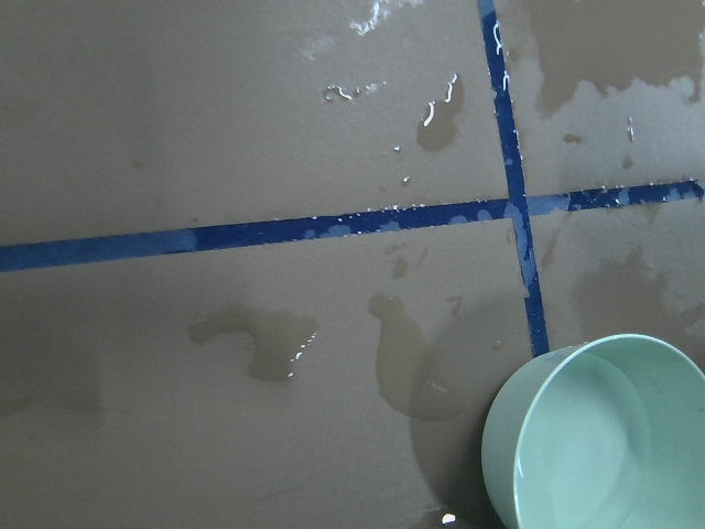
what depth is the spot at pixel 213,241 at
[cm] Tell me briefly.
21.9 cm or so.

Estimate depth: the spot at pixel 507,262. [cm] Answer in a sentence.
Its depth is about 26.0 cm.

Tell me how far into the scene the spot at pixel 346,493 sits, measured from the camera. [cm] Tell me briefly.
Estimated at 22.8 cm.

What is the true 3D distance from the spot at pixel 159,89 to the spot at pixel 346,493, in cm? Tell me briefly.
~19.3 cm

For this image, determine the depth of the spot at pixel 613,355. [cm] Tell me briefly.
24.6 cm or so.

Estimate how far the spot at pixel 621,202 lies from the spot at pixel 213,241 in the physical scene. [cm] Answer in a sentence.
That's roughly 21.9 cm.

